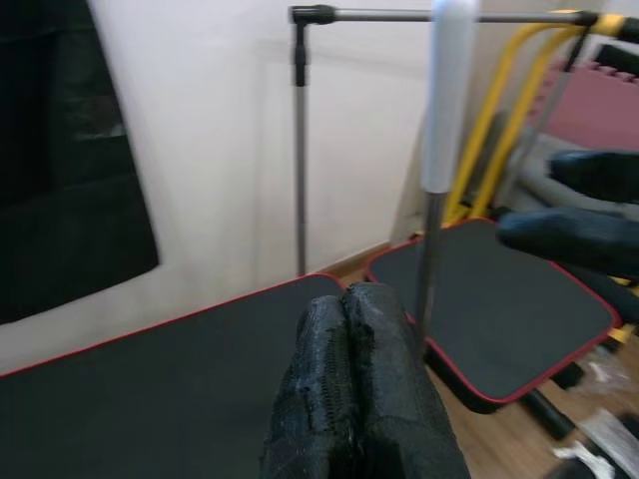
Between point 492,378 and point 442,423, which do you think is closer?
point 442,423

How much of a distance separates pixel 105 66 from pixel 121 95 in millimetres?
63

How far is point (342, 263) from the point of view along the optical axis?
1118 millimetres

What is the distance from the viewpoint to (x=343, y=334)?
81 mm

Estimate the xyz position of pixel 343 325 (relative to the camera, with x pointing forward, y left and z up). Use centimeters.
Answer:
(8.4, -0.3, -1.8)

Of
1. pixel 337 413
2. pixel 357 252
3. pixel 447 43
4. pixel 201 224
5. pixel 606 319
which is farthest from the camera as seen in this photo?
pixel 357 252

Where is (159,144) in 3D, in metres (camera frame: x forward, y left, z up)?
(0.639, 0.267, 0.152)

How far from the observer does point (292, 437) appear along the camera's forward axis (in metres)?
0.06

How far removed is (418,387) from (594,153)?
0.20m

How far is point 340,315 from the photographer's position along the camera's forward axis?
8.8cm

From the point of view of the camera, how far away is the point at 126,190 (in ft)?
1.94

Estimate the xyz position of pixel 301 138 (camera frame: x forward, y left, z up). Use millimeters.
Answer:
(680, 44, 170)

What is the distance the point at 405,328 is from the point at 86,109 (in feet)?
1.87

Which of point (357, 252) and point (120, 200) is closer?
point (120, 200)

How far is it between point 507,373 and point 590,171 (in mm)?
359

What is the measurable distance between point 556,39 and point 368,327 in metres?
1.10

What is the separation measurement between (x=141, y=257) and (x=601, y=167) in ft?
2.12

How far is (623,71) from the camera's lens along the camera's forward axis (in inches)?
43.61

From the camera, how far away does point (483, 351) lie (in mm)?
515

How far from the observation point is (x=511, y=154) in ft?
3.67

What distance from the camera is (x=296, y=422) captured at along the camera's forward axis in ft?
0.21

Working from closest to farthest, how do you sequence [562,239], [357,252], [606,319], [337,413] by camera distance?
[337,413] → [562,239] → [606,319] → [357,252]

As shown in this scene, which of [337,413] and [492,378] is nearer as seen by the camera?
[337,413]
